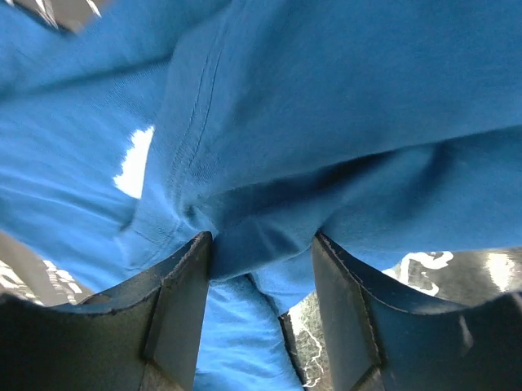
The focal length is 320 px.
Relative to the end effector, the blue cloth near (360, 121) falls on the right.
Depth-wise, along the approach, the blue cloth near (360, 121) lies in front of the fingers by 1.9 cm.
